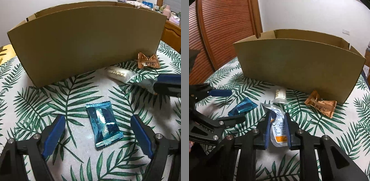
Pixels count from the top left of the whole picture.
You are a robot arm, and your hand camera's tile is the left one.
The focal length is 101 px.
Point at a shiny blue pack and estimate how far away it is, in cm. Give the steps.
Pixel: (103, 124)
Edges: (91, 127), (116, 121)
Span in pixels = sqrt((116 - 91)^2 + (127 - 121)^2) = 26 px
Physical span ≈ 3.2 cm
Distance = focal length * physical span / span in pixels = 101 * 3.2 / 26 = 12.4 cm
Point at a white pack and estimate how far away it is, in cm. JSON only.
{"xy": [119, 74], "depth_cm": 16.7}
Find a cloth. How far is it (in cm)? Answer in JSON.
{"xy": [70, 143], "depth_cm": 11.4}
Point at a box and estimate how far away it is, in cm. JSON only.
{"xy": [86, 42], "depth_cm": 14.2}
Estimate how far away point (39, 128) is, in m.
0.124
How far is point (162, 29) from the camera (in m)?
0.174
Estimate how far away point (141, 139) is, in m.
0.080
